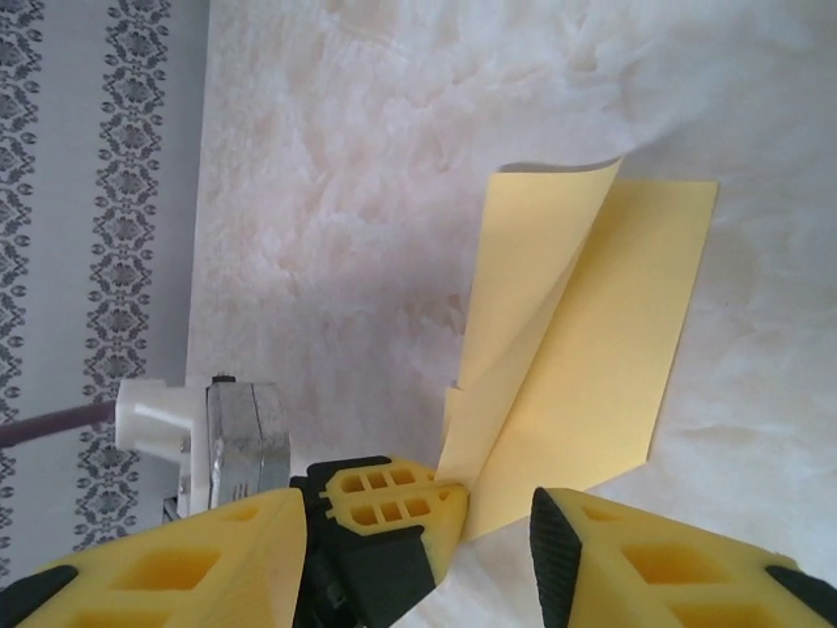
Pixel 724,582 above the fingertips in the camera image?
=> no
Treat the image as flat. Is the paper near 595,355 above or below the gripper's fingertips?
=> above
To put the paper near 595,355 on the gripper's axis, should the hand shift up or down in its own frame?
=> down
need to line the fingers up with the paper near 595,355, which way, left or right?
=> right
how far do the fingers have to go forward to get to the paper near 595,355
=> 9.7 cm
